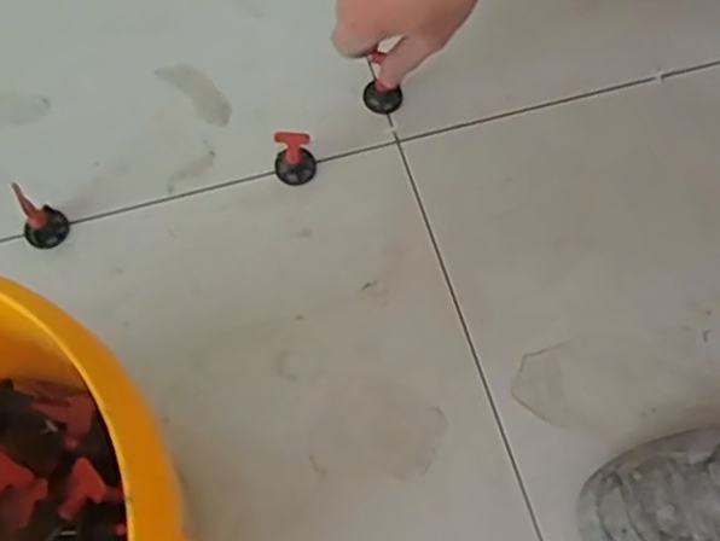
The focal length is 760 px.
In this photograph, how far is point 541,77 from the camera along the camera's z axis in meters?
0.616

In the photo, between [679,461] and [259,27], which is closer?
[679,461]

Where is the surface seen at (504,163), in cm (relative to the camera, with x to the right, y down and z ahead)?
(11.1, -8.2, 58.6)

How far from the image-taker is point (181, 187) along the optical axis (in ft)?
1.858

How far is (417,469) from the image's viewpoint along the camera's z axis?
50.1cm

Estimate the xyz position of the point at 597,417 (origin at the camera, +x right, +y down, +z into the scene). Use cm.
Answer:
(16.3, 10.1, 52.3)

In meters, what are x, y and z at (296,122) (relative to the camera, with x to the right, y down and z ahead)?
(-0.049, -0.115, 0.592)

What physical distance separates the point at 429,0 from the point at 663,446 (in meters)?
0.319

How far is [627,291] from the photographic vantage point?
21.99 inches

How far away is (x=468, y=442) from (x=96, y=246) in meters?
0.295

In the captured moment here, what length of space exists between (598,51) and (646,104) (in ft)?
0.198

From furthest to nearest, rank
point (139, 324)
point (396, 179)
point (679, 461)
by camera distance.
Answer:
point (396, 179), point (139, 324), point (679, 461)

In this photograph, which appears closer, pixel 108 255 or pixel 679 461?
pixel 679 461

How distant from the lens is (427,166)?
0.584 metres

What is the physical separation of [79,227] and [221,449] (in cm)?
19.2

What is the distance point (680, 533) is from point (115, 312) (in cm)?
38.8

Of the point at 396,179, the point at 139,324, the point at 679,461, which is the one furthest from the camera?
the point at 396,179

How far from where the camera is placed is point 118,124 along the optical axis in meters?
0.580

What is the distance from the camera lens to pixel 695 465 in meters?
0.466

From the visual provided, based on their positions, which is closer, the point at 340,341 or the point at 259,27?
the point at 340,341

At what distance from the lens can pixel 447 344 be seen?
533 millimetres

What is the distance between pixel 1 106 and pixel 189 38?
5.99 inches

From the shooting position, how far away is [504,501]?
1.637 ft
